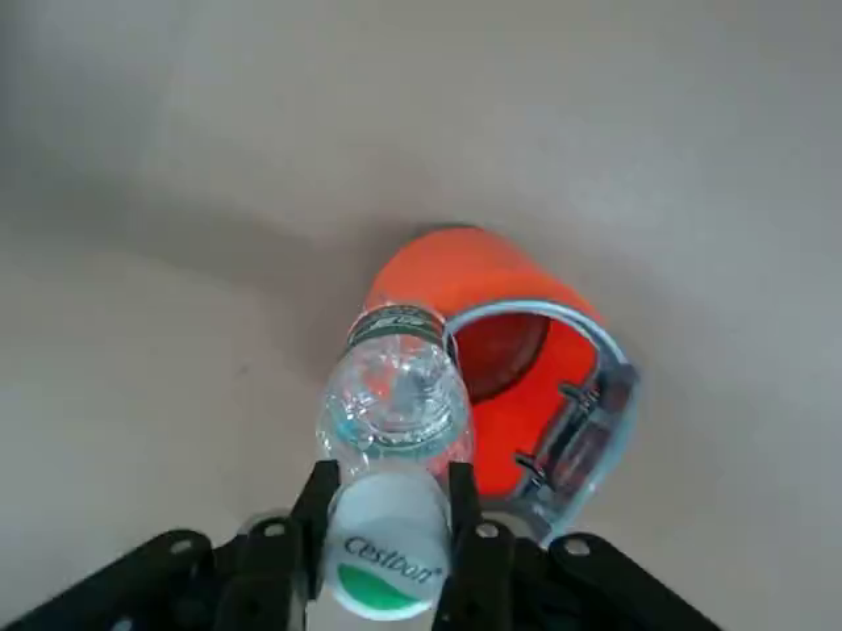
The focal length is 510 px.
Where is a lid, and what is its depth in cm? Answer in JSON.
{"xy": [387, 564], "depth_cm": 12.2}
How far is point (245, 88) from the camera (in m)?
0.430
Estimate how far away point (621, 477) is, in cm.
60.9
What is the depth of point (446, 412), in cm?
17.7
